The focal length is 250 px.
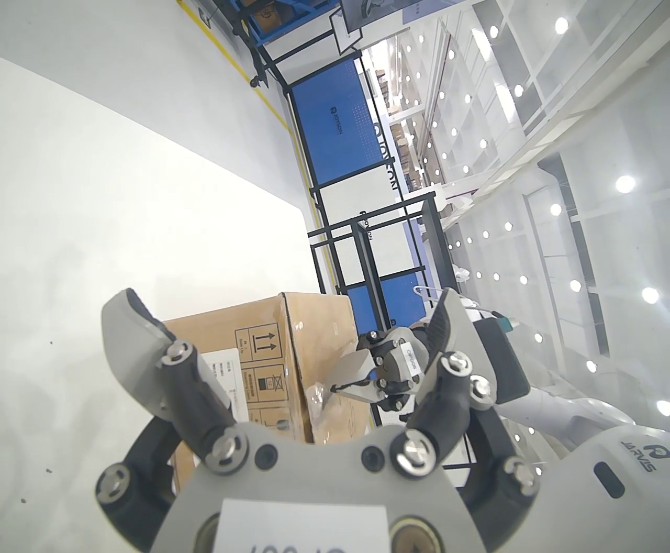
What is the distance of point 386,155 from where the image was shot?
3.039 m

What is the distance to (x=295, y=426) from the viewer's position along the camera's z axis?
222 millimetres

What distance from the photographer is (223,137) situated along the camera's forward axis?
1.743 meters

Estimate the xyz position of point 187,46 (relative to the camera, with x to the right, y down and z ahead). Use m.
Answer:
(-0.878, -1.549, 1.541)

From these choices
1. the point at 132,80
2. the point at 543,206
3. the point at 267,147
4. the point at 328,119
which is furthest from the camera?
the point at 543,206

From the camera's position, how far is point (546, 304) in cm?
454.5

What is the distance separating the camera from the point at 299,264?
0.732 metres

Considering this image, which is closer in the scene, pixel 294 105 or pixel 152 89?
pixel 152 89

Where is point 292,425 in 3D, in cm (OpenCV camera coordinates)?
(-2.5, 13.0, 22.3)

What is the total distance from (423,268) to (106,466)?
3196mm

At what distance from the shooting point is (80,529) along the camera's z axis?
161 mm

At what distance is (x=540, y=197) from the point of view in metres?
4.442

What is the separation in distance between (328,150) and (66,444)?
142.09 inches

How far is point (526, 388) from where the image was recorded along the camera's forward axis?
0.187m

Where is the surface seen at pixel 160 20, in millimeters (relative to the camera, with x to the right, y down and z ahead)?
(-947, -1544, 1327)

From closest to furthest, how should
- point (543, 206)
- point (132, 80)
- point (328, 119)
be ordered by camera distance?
1. point (132, 80)
2. point (328, 119)
3. point (543, 206)

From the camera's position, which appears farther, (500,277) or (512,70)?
(500,277)

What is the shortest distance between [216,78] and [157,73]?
71.3 centimetres

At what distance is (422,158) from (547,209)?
255.1cm

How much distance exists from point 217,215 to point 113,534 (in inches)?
15.81

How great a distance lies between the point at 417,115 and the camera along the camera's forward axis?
504.3 centimetres

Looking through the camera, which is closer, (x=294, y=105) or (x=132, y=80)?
(x=132, y=80)

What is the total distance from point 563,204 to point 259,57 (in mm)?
5303
